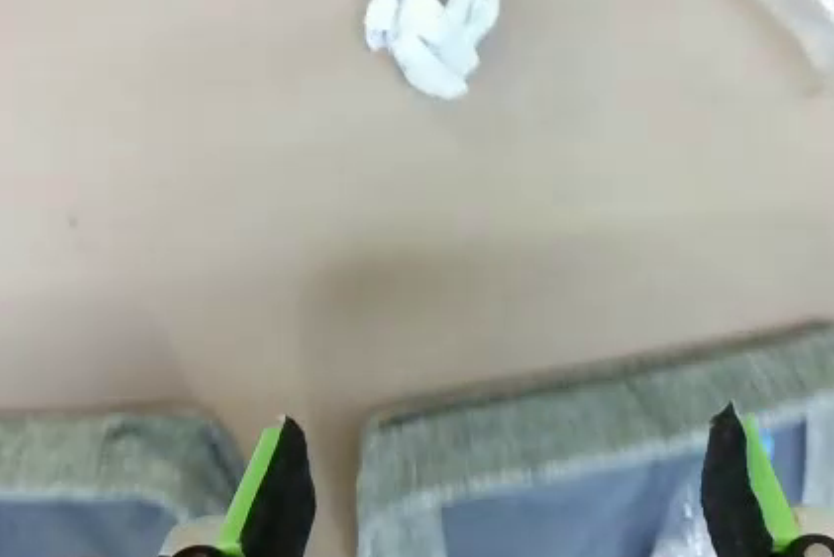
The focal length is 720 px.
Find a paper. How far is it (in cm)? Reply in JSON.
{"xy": [428, 34], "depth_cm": 29.6}
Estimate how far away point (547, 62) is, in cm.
33.8
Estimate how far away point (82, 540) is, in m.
0.348
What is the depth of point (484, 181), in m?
0.344
